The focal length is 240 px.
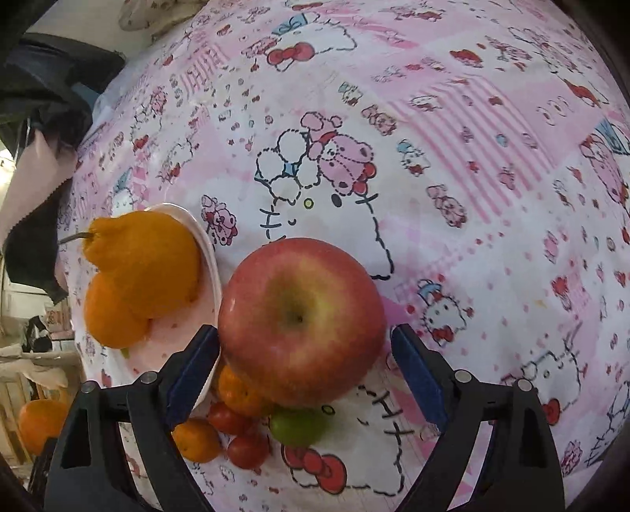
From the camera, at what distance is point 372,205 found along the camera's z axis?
143 mm

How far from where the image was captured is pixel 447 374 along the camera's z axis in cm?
6.8

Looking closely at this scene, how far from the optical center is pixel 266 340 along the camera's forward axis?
92 mm

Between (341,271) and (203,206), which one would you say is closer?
(341,271)

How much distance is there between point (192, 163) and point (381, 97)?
0.609ft

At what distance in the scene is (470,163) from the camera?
11.4cm

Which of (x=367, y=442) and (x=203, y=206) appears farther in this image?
(x=203, y=206)

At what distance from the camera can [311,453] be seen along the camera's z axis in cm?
13.3

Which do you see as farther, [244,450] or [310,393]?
[244,450]

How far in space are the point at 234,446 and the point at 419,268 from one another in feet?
0.579

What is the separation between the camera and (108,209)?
0.285m

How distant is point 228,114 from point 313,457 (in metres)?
0.311

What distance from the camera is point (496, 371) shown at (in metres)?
0.097

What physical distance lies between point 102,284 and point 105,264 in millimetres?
72

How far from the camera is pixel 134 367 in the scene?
0.653ft

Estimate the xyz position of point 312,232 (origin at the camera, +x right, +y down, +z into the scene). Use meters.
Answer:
(0.005, -0.020, 0.160)

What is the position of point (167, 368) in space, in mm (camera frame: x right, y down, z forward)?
(-51, 40, 74)

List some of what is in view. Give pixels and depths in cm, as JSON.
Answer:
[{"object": "red apple", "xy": [301, 321], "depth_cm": 9.4}]
